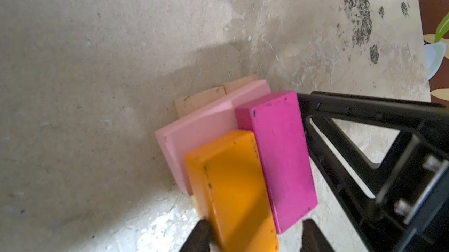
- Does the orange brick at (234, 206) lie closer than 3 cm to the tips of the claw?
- Yep
